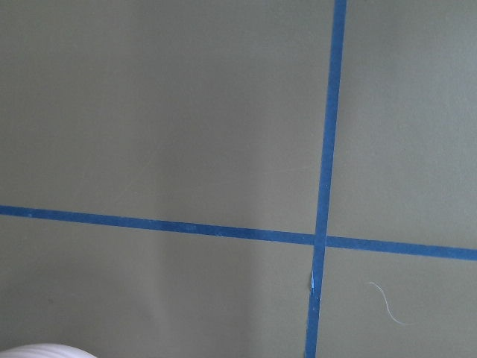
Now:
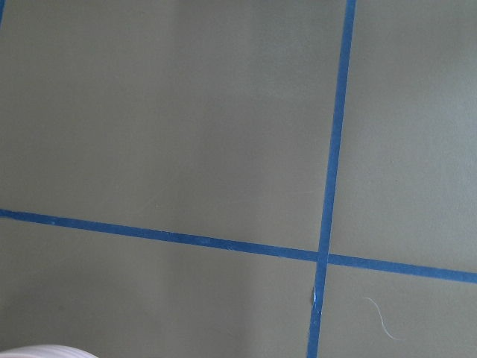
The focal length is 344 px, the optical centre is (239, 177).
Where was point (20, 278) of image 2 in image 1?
[6, 273]
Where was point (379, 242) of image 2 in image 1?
[384, 221]
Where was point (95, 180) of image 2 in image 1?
[68, 168]
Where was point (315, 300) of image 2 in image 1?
[313, 286]
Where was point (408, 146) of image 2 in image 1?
[420, 107]
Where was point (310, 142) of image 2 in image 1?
[302, 109]
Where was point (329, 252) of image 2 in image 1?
[327, 234]
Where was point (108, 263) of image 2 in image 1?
[91, 255]
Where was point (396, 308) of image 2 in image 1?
[403, 291]
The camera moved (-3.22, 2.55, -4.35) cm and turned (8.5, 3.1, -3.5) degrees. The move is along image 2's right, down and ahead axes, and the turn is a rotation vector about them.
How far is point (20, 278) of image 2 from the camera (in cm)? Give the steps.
Match in image 1: (6, 273)
Lens distortion: small
Corrected for the turn = (6, 273) rotated by (-8.5, -3.1, 3.5) degrees = (-43, 319)
Shift in x = -43 − 20 = -63 px
Pixels from centre = -43 − 239 = -282 px
Depth = (focal length × move right − pixels from centre × move ahead) / shift = (344 × (-3.22) − (-282) × (-4.35)) / (-63) = (-1107.68 − 1226.7) / (-63) = -2334.38 / (-63) = 37.1 cm
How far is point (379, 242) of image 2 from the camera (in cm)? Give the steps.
Match in image 1: (384, 221)
Lens distortion: small
Corrected for the turn = (384, 221) rotated by (-8.5, -3.1, 3.5) degrees = (362, 281)
Shift in y = 281 − 242 = 39 px
Pixels from centre = 281 − 177 = 104 px
Depth = (focal length × move down − pixels from centre × move ahead) / shift = (344 × 2.55 − 104 × (-4.35)) / 39 = (877.2 − (-452.4)) / 39 = 1329.6 / 39 = 34.1 cm
